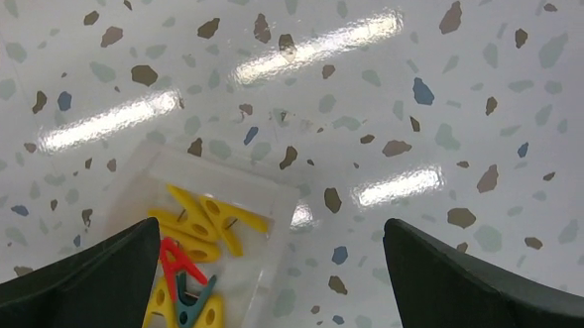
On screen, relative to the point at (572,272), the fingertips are higher.
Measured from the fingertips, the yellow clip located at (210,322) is 21 cm away.
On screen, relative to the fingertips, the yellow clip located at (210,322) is lower.
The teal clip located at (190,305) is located 20 cm from the end effector's fingertips.
